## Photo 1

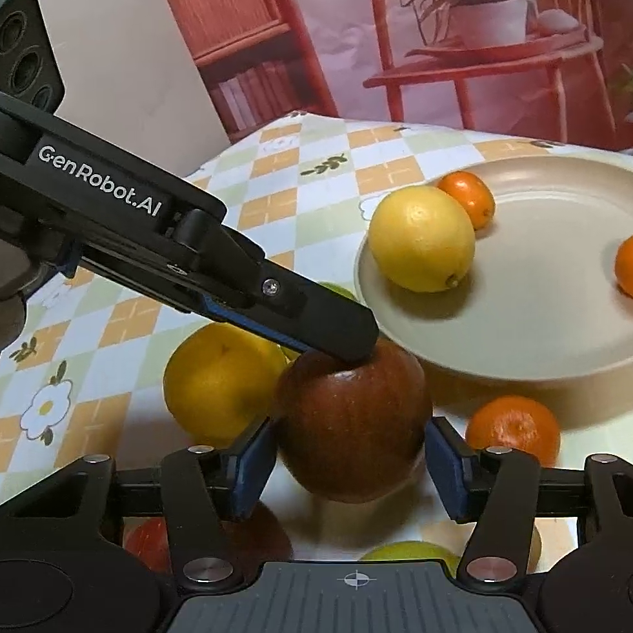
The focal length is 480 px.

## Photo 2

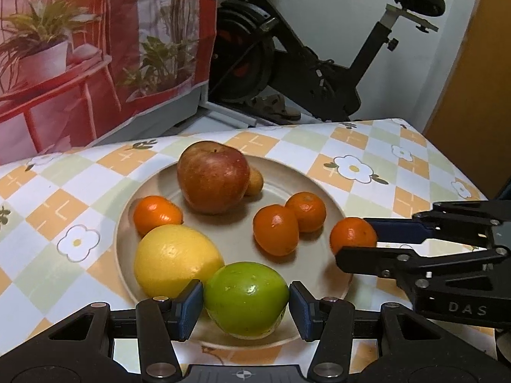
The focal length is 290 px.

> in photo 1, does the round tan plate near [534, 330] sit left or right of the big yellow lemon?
Right.
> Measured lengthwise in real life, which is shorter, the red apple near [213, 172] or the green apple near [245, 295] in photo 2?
The green apple.
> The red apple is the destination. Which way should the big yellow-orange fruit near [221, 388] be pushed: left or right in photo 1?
Right.
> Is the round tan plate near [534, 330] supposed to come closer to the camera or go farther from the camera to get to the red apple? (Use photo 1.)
Closer.
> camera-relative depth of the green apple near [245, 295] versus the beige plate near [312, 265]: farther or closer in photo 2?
Closer.
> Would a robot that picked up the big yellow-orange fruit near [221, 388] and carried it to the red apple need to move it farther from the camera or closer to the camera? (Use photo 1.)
Closer.
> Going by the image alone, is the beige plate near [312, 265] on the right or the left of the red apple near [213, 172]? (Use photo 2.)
Right.
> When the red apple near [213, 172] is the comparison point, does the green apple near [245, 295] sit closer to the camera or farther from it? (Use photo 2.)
Closer.
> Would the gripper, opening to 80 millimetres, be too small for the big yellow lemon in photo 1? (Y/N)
N.
